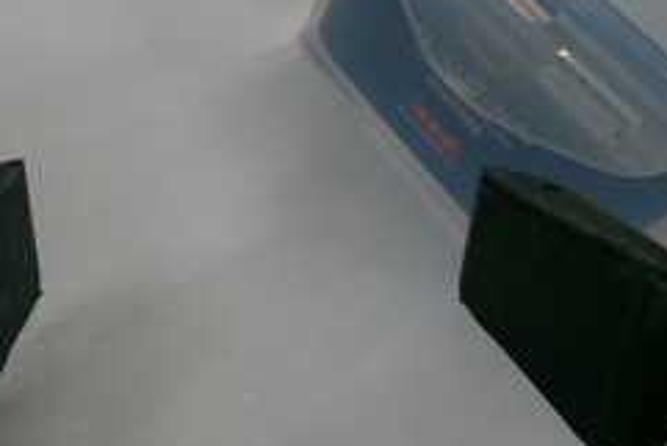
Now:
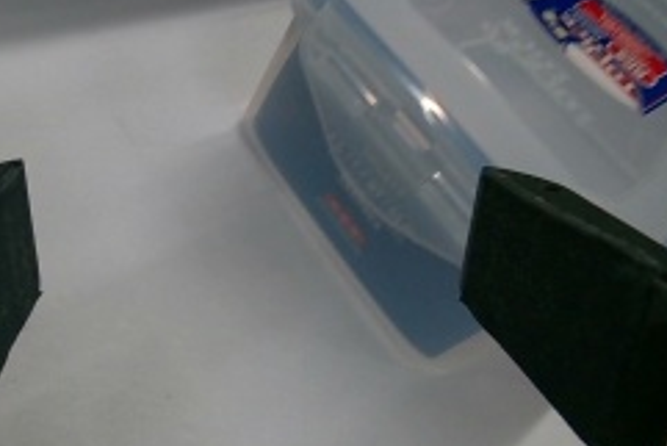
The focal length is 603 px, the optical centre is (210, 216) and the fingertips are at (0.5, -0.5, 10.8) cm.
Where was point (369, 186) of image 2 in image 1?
[468, 82]
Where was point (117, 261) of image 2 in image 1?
[155, 200]
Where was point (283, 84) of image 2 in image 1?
out of view
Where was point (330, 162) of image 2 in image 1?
[418, 58]
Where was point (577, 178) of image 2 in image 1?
out of view
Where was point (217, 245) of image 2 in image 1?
[278, 172]
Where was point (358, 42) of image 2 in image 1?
out of view
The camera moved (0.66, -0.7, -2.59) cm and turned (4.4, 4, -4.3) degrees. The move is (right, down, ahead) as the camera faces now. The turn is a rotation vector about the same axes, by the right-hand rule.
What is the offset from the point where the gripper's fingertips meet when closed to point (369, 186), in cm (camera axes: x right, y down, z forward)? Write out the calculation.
Match in image 1: (468, 82)
Lens distortion: small
Without the rotation = (468, 82) rotated by (-4.4, -4, 4.3) degrees = (424, 150)
Parallax in x = 424 − 369 = 55 px
Pixels from centre = 424 − 210 = 214 px
Depth = (focal length × move right − pixels from centre × move ahead) / parallax = (603 × 0.66 − 214 × (-2.59)) / 55 = (397.98 − (-554.26)) / 55 = 952.24 / 55 = 17.3 cm
Right of the camera = (x − centre x) × depth / focal length = (369 − 210) × 17.3 / 603 = 4.6 cm
Down from the camera = (y − centre y) × depth / focal length = (186 − 216) × 17.3 / 603 = -0.9 cm
From the fingertips = (right, down, depth) − fingertips = (4.6, -0.9, 17.3) − (0.5, -0.5, 10.8) = (4.1, -0.4, 6.5) cm
Between the fingers? no
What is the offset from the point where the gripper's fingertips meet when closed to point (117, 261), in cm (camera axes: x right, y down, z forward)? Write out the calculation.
Match in image 1: (155, 200)
Lens distortion: small
Without the rotation = (155, 200) rotated by (-4.4, -4, 4.3) degrees = (112, 241)
Parallax in y = 241 − 261 = -20 px
Pixels from centre = 241 − 216 = 25 px
Depth = (focal length × move down − pixels from centre × move ahead) / parallax = (603 × (-0.7) − 25 × (-2.59)) / (-20) = (-422.1 − (-64.75)) / (-20) = -357.35 / (-20) = 17.9 cm
Right of the camera = (x − centre x) × depth / focal length = (117 − 210) × 17.9 / 603 = -2.8 cm
Down from the camera = (y − centre y) × depth / focal length = (261 − 216) × 17.9 / 603 = 1.3 cm
From the fingertips = (right, down, depth) − fingertips = (-2.8, 1.3, 17.9) − (0.5, -0.5, 10.8) = (-3.3, 1.8, 7.1) cm
Between the fingers? no
